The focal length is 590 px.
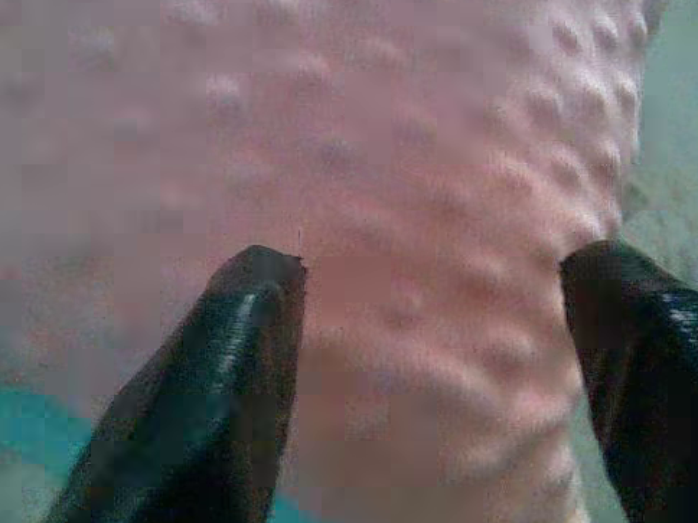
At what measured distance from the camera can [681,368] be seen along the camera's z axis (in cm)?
6.3

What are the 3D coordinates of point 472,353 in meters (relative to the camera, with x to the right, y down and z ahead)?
(0.028, 0.020, 0.130)

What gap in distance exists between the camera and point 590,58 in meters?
0.160

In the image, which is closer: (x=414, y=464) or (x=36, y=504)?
(x=414, y=464)

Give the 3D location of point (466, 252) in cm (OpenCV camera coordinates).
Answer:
(2.7, -0.2, 13.4)

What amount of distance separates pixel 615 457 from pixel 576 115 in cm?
10.2

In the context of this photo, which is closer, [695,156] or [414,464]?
[414,464]

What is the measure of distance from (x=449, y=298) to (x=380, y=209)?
0.084 feet

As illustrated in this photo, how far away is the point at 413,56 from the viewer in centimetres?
14.5

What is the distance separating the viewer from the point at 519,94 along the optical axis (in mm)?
148

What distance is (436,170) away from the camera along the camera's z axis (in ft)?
0.450

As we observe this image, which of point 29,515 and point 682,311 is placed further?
point 29,515

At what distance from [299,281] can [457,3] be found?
3.77 inches

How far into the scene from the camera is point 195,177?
0.437ft

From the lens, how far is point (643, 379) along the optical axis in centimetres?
7.0

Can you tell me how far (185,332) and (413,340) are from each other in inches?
2.55

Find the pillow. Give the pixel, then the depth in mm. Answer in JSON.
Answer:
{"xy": [362, 75], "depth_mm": 141}

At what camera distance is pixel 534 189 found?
14.3 cm
